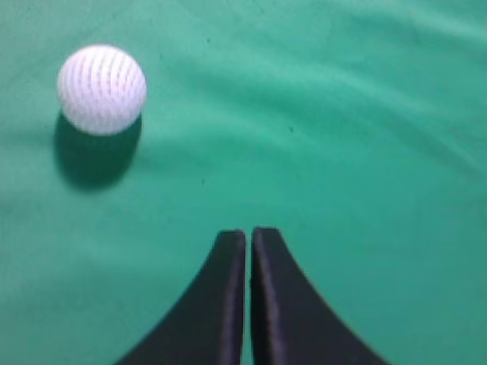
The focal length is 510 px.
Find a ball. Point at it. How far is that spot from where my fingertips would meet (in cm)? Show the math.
Where the fingertips would meet: pixel (252, 268), depth ≈ 12.0 cm
Ball: pixel (101, 82), depth ≈ 22.4 cm
Ahead = object depth − fingertip depth = 22.4 − 12.0 = 10.4 cm
Right of the fingertips ≈ -6.4 cm
Down from the fingertips ≈ -5.5 cm
Total distance = √(ahead² + right² + down²) = √(10.4² + (-6.4)² + (-5.5)²) = 13.4 cm
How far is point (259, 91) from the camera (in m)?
0.266
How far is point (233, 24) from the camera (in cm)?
27.0
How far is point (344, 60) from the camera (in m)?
0.273
